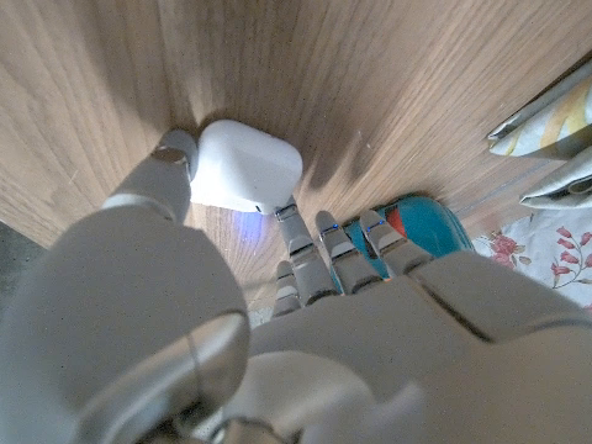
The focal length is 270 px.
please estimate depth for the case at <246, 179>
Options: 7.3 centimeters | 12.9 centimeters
12.9 centimeters
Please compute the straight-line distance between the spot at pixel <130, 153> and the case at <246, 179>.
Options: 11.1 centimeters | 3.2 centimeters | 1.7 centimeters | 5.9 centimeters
5.9 centimeters
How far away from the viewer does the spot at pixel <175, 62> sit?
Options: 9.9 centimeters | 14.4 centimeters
9.9 centimeters
